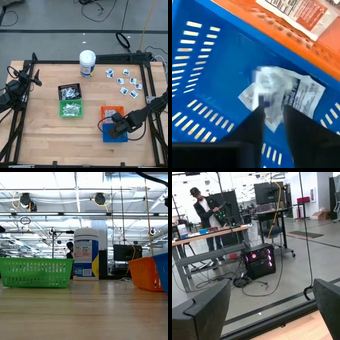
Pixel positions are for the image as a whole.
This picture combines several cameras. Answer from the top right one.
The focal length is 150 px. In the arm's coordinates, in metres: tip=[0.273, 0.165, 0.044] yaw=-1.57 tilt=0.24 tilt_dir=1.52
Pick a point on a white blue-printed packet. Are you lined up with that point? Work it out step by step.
White blue-printed packet: at (267, 88)
Going straight down, the gripper lands at: (279, 91)
Error right in the picture ≈ -0.012 m
Error up in the picture ≈ 0.001 m
Picture right, in the arm's axes = (cos(yaw), sin(yaw)) = (cos(-1.57), sin(-1.57)) = (0.001, -1.000)
Picture up, in the arm's axes = (-sin(yaw), cos(yaw)) = (1.000, 0.001)
Move = error right × picture right + error up × picture up = -0.012 × (0.001, -1.000) + 0.001 × (1.000, 0.001) = (0.001, 0.012) m
Target = tip + move = (0.273, 0.165) + (0.001, 0.012) = (0.274, 0.177) m
Length of the move = √(0.001² + 0.012²) = 0.012 m
Lined up (within 0.02 m)? 0.012 < 0.02, so yes
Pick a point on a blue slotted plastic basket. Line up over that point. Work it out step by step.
Blue slotted plastic basket: at (192, 74)
Going straight down, the gripper lands at: (279, 91)
Error right in the picture ≈ -0.083 m
Error up in the picture ≈ 0.014 m
Picture right, in the arm's axes = (cos(yaw), sin(yaw)) = (cos(-1.57), sin(-1.57)) = (0.001, -1.000)
Picture up, in the arm's axes = (-sin(yaw), cos(yaw)) = (1.000, 0.001)
Move = error right × picture right + error up × picture up = -0.083 × (0.001, -1.000) + 0.014 × (1.000, 0.001) = (0.014, 0.083) m
Target = tip + move = (0.273, 0.165) + (0.014, 0.083) = (0.287, 0.248) m
Length of the move = √(0.014² + 0.083²) = 0.084 m
Lined up before moving (within 0.02 m)? 0.084 ≥ 0.02, so no
